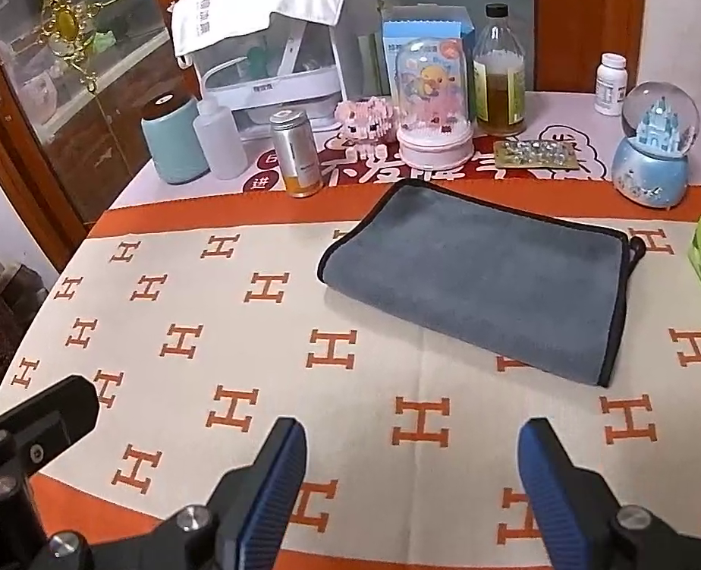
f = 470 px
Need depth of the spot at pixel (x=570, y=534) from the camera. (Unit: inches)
2.9 inches
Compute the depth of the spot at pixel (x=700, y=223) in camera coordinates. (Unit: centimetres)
37.6 centimetres
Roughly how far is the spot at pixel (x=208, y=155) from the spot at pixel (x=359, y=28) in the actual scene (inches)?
12.9 inches
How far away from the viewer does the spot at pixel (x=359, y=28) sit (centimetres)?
70.2 centimetres
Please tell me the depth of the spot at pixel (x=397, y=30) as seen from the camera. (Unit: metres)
0.603 metres
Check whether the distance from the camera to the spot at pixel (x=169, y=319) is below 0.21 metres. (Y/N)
N
